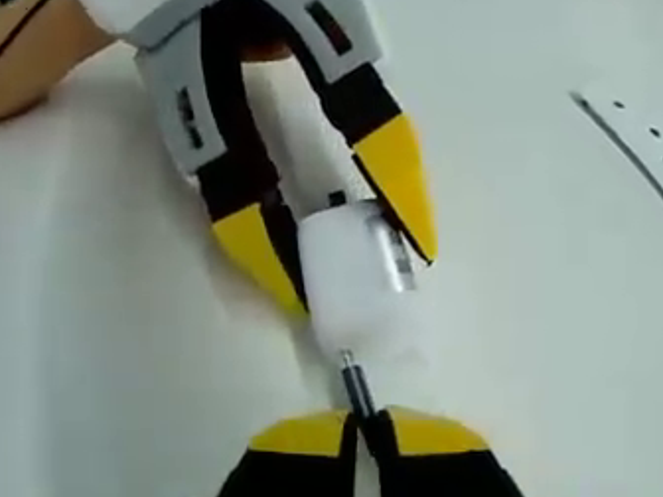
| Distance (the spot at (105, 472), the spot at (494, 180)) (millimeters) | 222 |
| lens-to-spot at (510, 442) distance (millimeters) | 128 |
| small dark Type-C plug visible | true |
